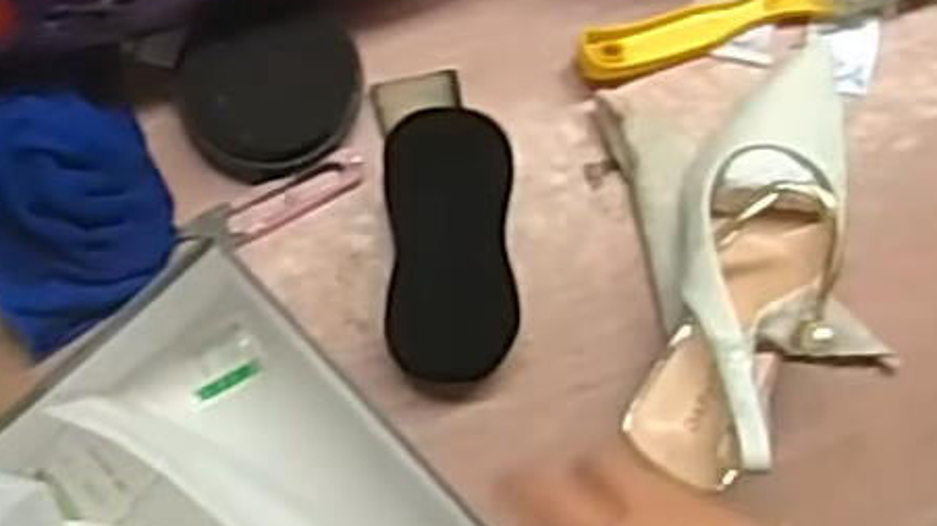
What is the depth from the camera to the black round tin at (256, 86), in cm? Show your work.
Opposite edges: (172, 93), (363, 93)
Actual span across the view ≈ 9.5 cm
Span in pixels = 363 − 172 = 191 px
Focal length ≈ 1360 px
Distance = focal length × actual span ÷ span in pixels = 1360 × 9.5 ÷ 191 = 67.6 cm
